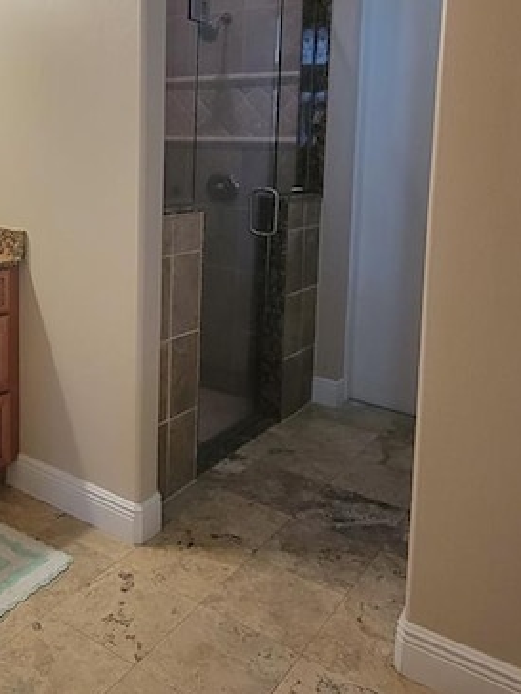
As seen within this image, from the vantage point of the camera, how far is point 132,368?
2058mm

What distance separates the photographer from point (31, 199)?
2.08 meters

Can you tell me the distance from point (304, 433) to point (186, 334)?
0.97m

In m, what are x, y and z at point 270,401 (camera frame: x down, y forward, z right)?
(0.22, 3.18, 0.01)

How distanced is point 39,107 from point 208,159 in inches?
37.8

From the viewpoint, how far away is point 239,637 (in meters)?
1.86

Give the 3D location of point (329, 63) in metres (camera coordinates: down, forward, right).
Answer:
(-1.34, 3.01, 0.32)

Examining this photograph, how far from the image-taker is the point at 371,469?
111 inches

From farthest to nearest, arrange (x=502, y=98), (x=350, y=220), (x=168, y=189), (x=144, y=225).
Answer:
1. (x=350, y=220)
2. (x=168, y=189)
3. (x=144, y=225)
4. (x=502, y=98)

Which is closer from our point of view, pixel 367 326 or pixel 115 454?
pixel 115 454

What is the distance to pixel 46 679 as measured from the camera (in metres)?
1.63

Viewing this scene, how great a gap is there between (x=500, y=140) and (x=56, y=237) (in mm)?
1327

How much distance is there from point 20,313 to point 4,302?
9 centimetres

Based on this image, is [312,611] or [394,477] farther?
[394,477]

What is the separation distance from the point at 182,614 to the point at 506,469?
0.90m

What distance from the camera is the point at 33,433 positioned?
7.60 ft

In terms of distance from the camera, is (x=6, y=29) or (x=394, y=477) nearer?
(x=6, y=29)

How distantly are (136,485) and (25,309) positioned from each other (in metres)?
0.69

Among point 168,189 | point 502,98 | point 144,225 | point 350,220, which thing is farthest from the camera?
point 350,220

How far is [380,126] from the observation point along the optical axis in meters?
3.09

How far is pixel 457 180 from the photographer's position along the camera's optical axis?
1.50 metres

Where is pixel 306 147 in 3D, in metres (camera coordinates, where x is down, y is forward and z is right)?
(-0.97, 3.15, 0.21)

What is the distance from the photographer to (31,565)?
6.51 ft
